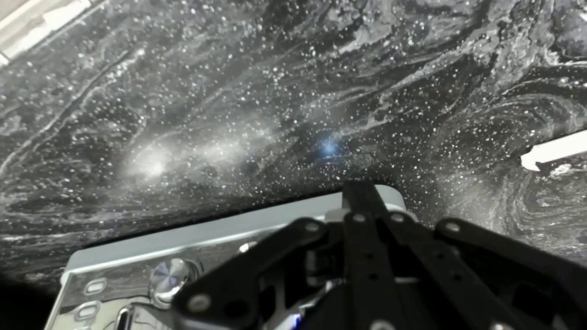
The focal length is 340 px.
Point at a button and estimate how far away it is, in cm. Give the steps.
Position in the image: (88, 308)
Endpoints: (75, 313), (99, 307)
Size in the image = √((99 - 75)² + (313 - 307)²) = 25 px
Actual size ≈ 1.8 cm
Distance from the camera = focal length · actual size / size in the image = 340 · 1.8 / 25 = 24.5 cm
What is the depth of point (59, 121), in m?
0.198
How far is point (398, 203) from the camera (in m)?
0.240
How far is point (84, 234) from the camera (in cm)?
27.0
